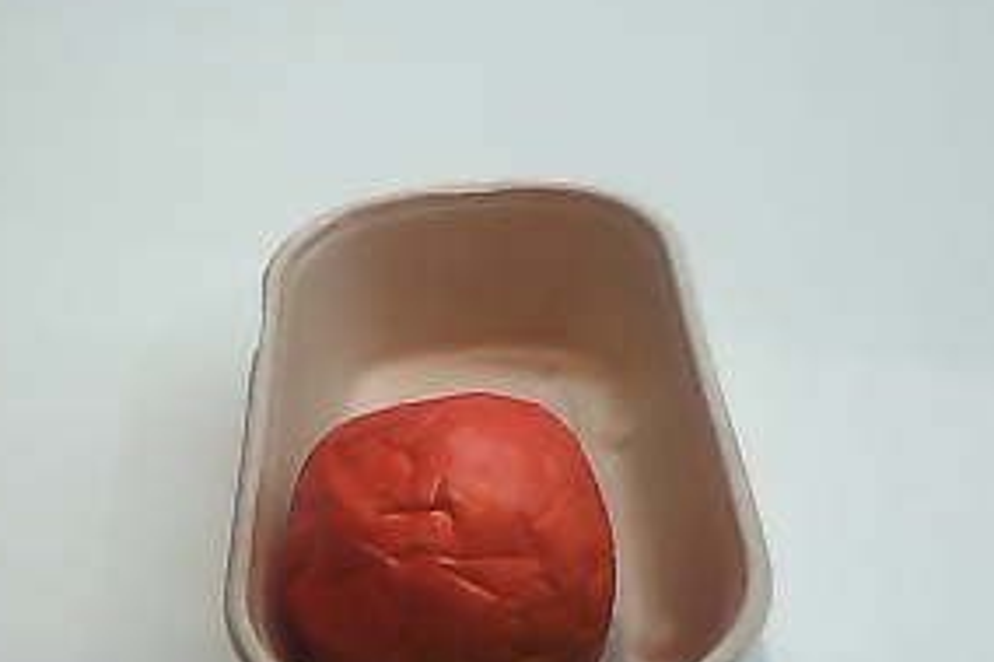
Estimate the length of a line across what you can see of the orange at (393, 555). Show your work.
Real size ≈ 7.2 cm
Edges: (274, 555), (614, 555)
Size in the image = 614 - 274 = 340 px
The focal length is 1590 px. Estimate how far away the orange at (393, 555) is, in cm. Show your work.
Distance from the camera = focal length × real size / size in the image = 1590 × 7.2 / 340 = 33.7 cm
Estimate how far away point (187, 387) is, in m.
0.478
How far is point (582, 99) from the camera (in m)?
0.586
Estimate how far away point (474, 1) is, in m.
0.662
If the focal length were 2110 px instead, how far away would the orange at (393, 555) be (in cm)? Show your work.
Distance from the camera = focal length × real size / size in the image = 2110 × 7.2 / 340 = 44.7 cm
